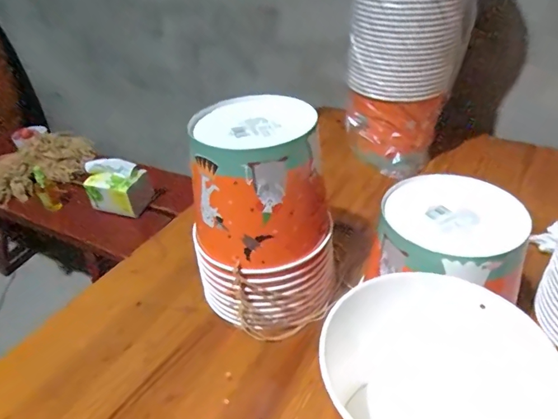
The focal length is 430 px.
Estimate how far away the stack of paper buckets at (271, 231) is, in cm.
49.1
